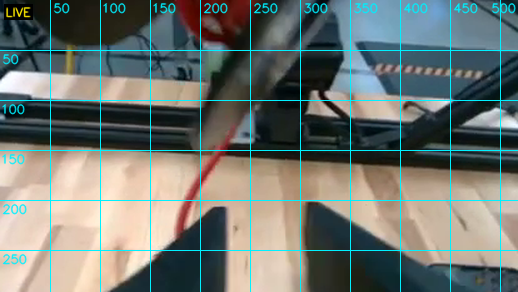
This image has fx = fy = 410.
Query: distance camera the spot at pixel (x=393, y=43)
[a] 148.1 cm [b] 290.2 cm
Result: [b]
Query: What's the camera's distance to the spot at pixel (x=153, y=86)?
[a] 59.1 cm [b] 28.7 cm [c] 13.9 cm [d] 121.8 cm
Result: [a]
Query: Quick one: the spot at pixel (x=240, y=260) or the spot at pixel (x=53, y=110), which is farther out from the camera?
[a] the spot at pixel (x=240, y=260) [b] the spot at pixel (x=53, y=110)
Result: [b]
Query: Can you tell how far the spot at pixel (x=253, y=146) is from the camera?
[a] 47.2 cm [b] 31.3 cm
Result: [a]
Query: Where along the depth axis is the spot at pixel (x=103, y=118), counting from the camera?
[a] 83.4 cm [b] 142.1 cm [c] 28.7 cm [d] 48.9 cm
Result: [d]
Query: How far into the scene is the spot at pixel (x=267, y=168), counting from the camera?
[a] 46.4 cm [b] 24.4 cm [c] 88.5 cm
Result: [a]
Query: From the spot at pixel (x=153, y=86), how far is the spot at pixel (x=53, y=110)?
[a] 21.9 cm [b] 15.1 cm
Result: [b]
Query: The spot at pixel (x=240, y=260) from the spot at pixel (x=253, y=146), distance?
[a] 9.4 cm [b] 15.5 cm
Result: [b]
